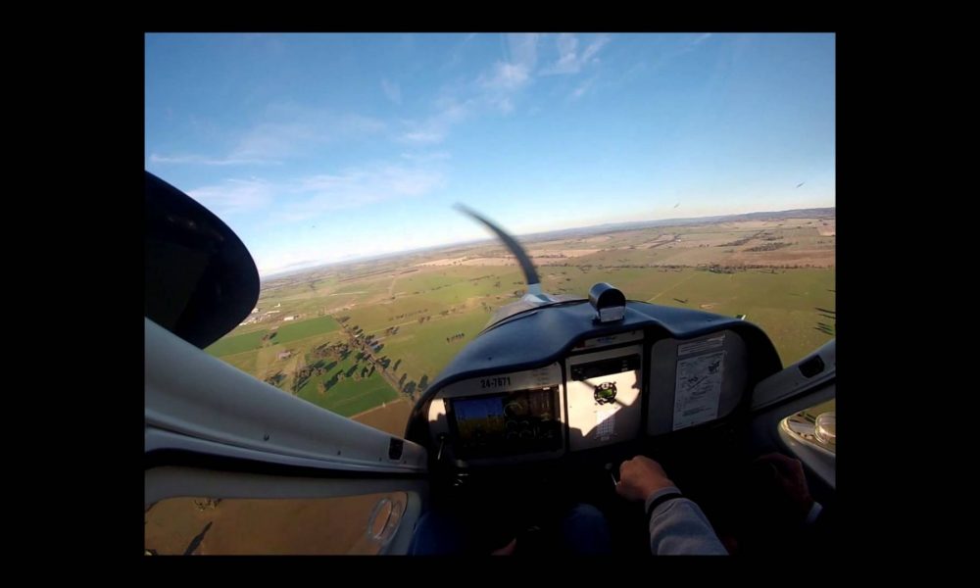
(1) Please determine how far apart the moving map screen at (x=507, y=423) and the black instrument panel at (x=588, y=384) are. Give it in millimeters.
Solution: Somewhere around 216 mm.
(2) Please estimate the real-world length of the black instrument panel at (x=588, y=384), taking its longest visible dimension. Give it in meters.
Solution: Approximately 0.885 m.
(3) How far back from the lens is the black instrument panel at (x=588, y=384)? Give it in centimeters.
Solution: 81.7 cm from the camera.
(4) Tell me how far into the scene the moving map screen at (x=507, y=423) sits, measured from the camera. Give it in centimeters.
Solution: It's roughly 82.8 cm from the lens.
